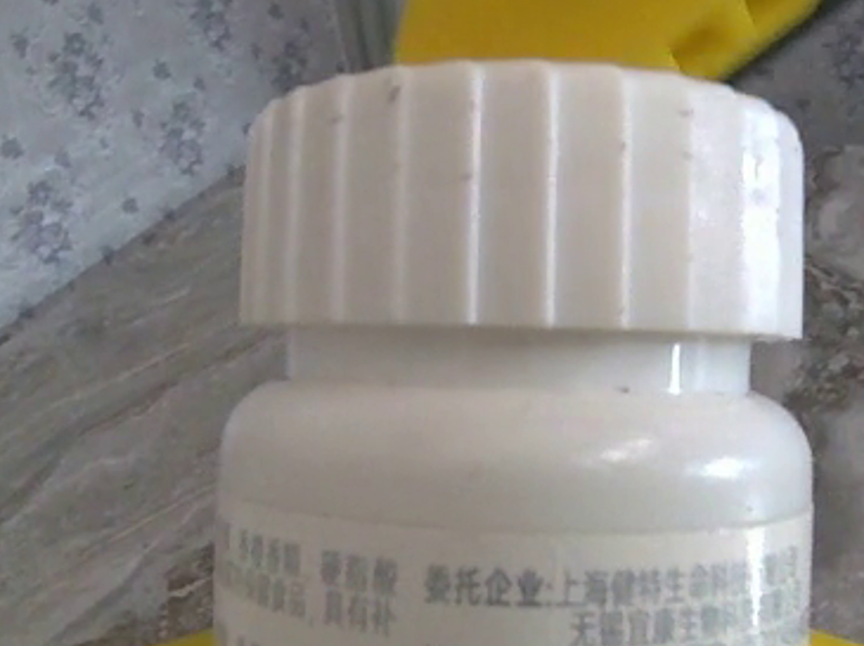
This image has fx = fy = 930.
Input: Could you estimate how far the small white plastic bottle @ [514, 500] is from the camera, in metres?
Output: Somewhere near 0.050 m.
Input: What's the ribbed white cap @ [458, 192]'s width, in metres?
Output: It measures about 0.015 m.
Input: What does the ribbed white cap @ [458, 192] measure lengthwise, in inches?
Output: Roughly 1.5 in.
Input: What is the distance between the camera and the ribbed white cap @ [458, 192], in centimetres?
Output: 5.2 cm.
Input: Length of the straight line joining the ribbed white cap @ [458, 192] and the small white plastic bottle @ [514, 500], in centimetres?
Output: About 1.7 cm apart.
